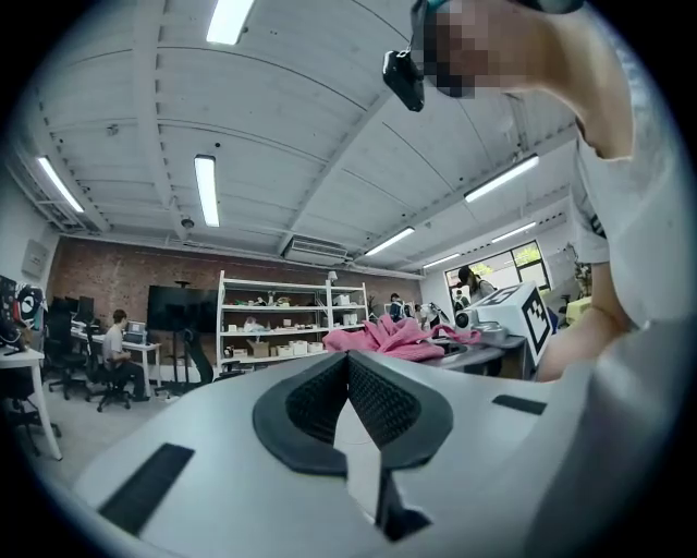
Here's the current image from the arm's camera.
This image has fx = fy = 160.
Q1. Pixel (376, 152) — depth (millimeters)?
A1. Roughly 1676 millimeters from the viewpoint.

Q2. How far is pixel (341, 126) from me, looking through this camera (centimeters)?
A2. Around 134.3 centimeters.

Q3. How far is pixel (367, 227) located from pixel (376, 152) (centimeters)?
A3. 171.4 centimeters or so.

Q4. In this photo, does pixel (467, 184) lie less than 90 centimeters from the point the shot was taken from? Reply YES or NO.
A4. NO

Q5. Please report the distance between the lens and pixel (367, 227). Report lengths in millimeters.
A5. Depth: 3325 millimeters.

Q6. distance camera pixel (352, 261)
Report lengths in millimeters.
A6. Maybe 4418 millimeters.

